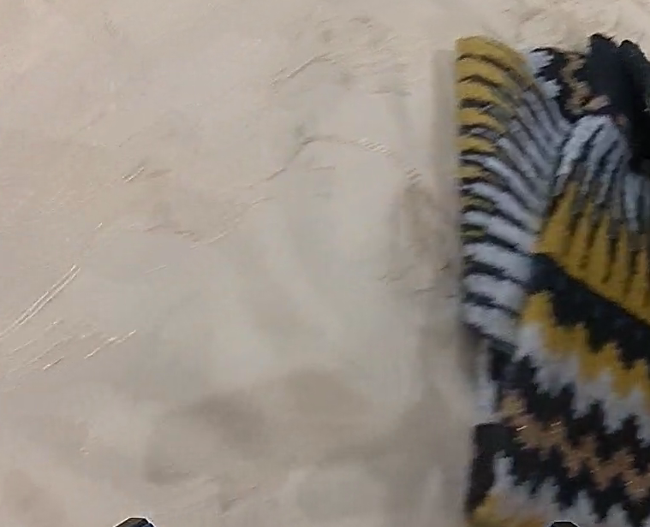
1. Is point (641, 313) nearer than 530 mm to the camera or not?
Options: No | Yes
Yes
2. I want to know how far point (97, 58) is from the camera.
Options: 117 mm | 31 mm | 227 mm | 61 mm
227 mm
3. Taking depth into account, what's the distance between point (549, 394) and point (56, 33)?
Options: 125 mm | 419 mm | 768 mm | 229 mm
229 mm
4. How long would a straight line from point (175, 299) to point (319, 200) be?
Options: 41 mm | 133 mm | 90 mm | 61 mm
61 mm
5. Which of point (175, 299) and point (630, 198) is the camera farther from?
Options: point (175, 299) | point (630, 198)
point (630, 198)
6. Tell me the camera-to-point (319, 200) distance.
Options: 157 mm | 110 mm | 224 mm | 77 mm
224 mm
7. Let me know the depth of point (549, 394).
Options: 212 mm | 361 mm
212 mm
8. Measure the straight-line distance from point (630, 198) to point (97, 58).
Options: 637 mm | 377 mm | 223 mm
223 mm
